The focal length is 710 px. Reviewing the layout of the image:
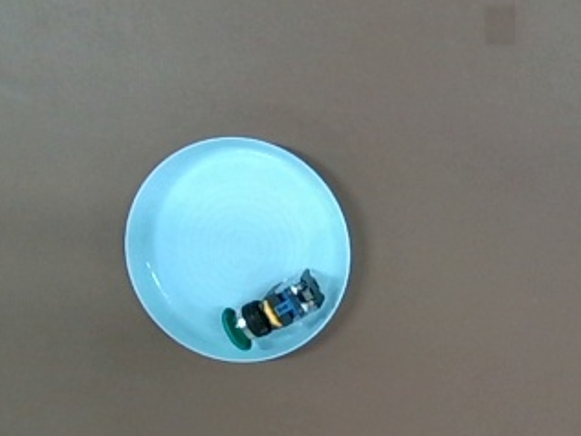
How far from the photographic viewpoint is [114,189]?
619mm

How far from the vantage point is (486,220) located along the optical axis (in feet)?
1.826

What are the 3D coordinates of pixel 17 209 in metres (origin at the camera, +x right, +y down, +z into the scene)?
(-0.226, -0.006, 0.639)

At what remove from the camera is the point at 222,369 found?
2.029 feet

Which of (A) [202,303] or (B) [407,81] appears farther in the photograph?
(A) [202,303]

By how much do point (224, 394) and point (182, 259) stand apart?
0.123 meters

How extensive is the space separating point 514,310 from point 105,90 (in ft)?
1.238

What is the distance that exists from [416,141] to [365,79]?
6.3cm

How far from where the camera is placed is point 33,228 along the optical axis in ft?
2.093

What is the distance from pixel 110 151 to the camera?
615mm

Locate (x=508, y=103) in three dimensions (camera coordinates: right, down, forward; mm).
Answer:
(170, -90, 542)

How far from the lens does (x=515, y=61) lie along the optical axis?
21.15 inches

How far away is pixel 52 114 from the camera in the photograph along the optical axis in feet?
2.039

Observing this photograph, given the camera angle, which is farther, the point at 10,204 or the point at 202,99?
the point at 10,204

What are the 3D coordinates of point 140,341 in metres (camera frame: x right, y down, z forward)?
(-0.127, 0.107, 0.631)

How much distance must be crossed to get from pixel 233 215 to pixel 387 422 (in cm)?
21.7

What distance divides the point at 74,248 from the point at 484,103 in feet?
1.186

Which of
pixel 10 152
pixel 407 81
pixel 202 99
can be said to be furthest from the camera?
pixel 10 152

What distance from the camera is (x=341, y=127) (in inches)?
22.53

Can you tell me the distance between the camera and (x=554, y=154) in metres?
0.539

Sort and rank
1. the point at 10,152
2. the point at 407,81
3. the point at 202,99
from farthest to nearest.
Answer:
the point at 10,152
the point at 202,99
the point at 407,81

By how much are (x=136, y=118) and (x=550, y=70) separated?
0.333 meters
